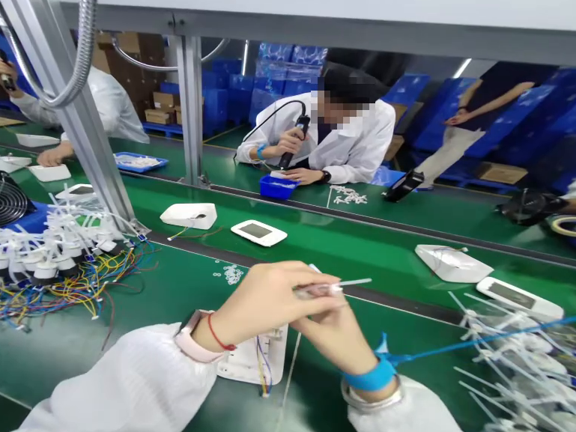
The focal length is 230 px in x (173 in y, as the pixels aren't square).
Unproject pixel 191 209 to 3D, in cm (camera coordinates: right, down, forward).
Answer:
(-25.7, -2.3, 59.0)

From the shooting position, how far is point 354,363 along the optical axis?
0.222m

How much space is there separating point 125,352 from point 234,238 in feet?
1.345

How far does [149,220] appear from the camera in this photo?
582 mm

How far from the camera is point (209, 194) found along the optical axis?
84.4 centimetres

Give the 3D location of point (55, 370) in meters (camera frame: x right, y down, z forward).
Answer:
(-0.307, 0.274, 0.224)

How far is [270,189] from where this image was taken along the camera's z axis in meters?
0.757

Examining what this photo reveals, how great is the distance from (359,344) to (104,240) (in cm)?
47.6

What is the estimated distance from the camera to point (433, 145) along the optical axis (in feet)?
16.998

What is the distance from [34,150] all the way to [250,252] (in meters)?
1.173

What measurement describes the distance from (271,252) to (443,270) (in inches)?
15.03

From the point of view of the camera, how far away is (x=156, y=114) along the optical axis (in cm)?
350.8

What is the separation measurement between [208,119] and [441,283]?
4001mm

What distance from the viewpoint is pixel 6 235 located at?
0.967 feet

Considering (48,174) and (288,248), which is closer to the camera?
(288,248)

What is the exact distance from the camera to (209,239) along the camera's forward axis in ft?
1.814

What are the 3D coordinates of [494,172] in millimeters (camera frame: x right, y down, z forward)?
(3187, -866, 4682)

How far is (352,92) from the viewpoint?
0.636 metres

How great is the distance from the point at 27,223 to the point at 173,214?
0.295 meters
